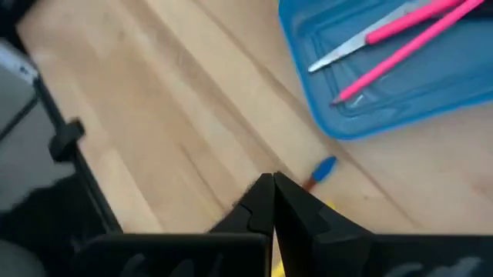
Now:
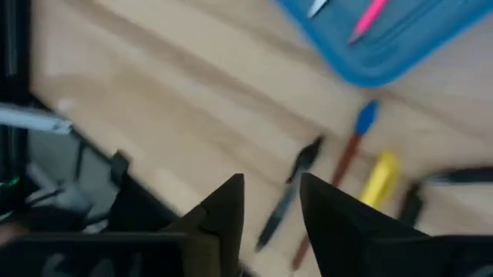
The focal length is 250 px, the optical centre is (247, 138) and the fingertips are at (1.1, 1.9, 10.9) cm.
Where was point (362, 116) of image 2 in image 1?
[320, 166]
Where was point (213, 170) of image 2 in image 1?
[167, 173]
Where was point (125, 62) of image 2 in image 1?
[128, 43]
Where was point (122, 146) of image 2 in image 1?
[81, 115]
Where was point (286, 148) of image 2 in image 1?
[245, 174]
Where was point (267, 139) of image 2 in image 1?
[231, 160]
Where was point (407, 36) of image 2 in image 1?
[381, 112]
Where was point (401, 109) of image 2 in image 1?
[354, 172]
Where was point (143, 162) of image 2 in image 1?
[95, 138]
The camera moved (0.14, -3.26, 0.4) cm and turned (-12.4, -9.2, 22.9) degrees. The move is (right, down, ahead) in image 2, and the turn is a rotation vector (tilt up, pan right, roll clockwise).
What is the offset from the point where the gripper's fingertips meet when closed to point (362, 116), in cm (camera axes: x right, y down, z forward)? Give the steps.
Match in image 1: (320, 166)
Lens distortion: small
Without the rotation = (320, 166) rotated by (12.4, 9.2, -22.9) degrees = (361, 72)
Disparity in y = 72 − 116 = -44 px
Pixels from centre = 72 − 138 = -66 px
Depth = (focal length × move down − pixels from centre × move ahead) ÷ disparity = (250 × (-3.26) − (-66) × 0.4) ÷ (-44) = (-815 − (-26.4)) ÷ (-44) = -788.6 ÷ (-44) = 17.9 cm
Right of the camera = (x − centre x) × depth ÷ focal length = (362 − 247) × 17.9 ÷ 250 = 8.2 cm
Down from the camera = (y − centre y) × depth ÷ focal length = (116 − 138) × 17.9 ÷ 250 = -1.6 cm
Offset = (right, down, depth) − fingertips = (8.2, -1.6, 17.9) − (1.1, 1.9, 10.9) = (7.1, -3.5, 7.0) cm
Would closing now pinch that exact spot? no
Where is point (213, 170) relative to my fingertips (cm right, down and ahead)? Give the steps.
Match in image 1: (167, 173)
Lens distortion: small
Without the rotation = (167, 173) rotated by (12.4, 9.2, -22.9) degrees = (218, 139)
Disparity in y = 139 − 170 = -31 px
Pixels from centre = 139 − 138 = 1 px
Depth = (focal length × move down − pixels from centre × move ahead) ÷ disparity = (250 × (-3.26) − 1 × 0.4) ÷ (-31) = (-815 − 0.4) ÷ (-31) = -815.4 ÷ (-31) = 26.3 cm
Right of the camera = (x − centre x) × depth ÷ focal length = (213 − 247) × 26.3 ÷ 250 = -3.6 cm
Down from the camera = (y − centre y) × depth ÷ focal length = (170 − 138) × 26.3 ÷ 250 = 3.4 cm
Offset = (right, down, depth) − fingertips = (-3.6, 3.4, 26.3) − (1.1, 1.9, 10.9) = (-4.7, 1.5, 15.4) cm
Would closing now pinch that exact spot? no
